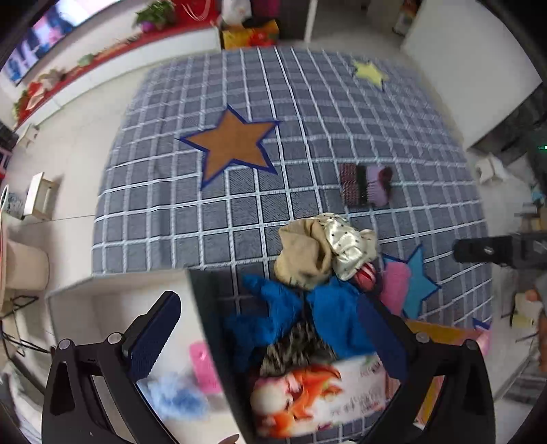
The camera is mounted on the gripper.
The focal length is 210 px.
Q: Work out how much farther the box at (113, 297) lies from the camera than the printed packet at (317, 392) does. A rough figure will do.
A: 62mm
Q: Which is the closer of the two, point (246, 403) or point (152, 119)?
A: point (246, 403)
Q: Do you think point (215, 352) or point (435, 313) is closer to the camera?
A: point (215, 352)
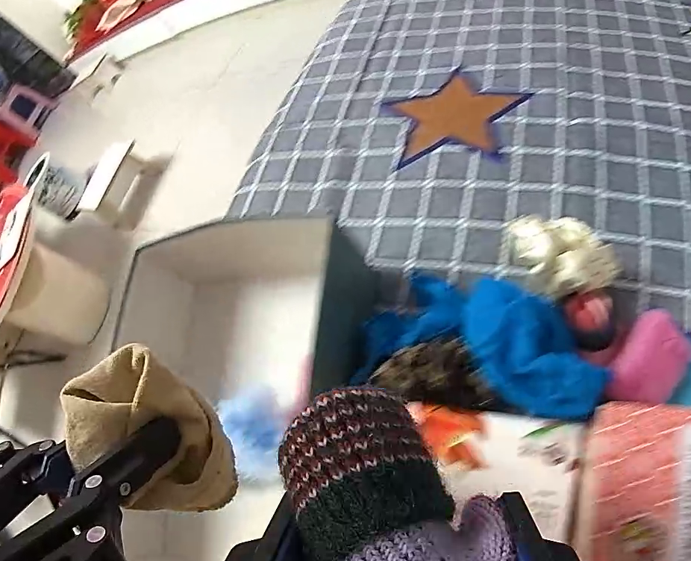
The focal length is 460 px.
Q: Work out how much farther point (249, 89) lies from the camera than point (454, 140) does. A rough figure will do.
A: 1172mm
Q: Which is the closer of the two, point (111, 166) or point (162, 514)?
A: point (162, 514)
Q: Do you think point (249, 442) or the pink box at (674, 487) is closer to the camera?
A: the pink box at (674, 487)
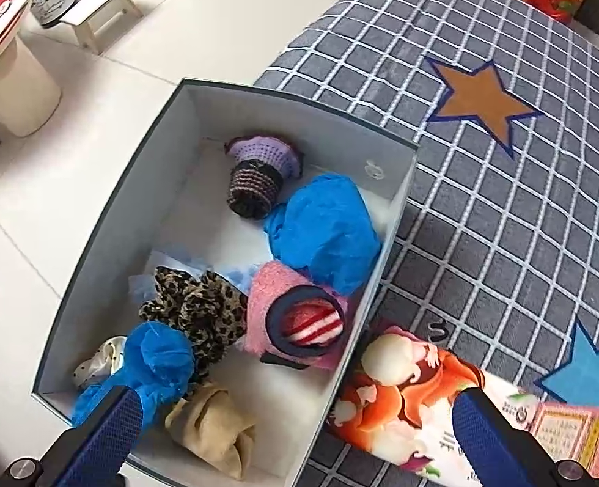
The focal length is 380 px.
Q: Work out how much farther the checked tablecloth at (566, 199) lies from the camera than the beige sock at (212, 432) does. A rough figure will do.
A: 100mm
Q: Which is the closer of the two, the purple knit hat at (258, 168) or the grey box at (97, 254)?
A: the grey box
